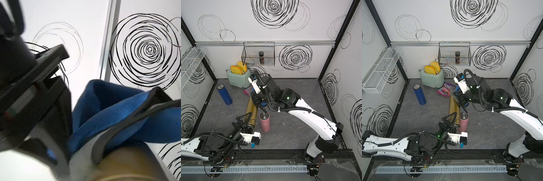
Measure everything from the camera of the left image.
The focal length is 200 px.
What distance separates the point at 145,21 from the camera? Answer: About 796 mm
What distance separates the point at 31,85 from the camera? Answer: About 152 mm
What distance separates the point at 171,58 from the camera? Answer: About 760 mm
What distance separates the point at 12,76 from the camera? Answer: About 151 mm
